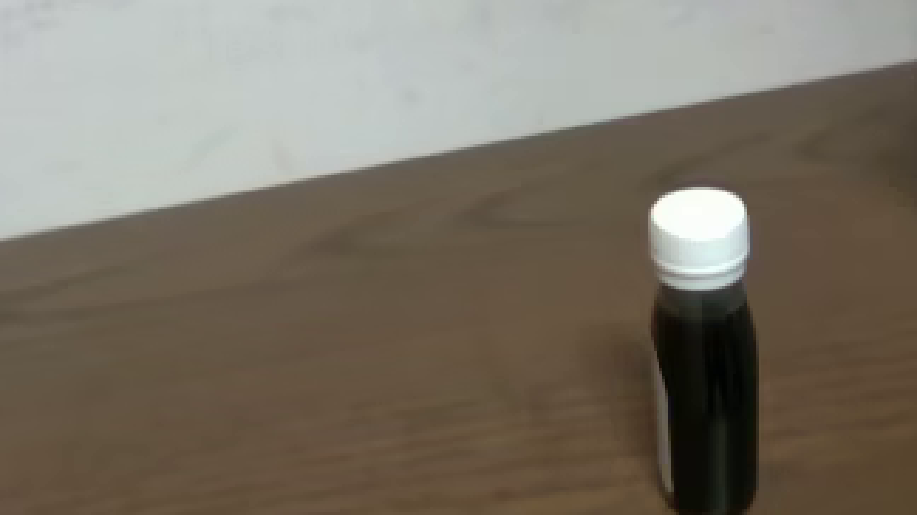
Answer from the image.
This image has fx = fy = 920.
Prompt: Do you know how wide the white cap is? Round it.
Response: Looks like 3 cm.

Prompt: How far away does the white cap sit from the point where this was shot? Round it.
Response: It's 28 cm away.

